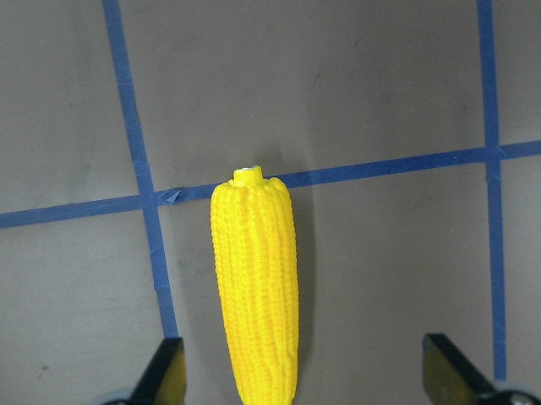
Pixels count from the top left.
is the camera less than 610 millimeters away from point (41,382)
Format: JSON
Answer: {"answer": true}
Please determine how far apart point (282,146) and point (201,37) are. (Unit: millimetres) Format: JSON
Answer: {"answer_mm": 86}
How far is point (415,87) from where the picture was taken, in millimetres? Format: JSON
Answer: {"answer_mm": 260}
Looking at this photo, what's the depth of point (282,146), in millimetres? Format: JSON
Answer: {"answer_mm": 262}
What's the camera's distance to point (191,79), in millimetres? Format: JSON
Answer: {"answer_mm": 252}
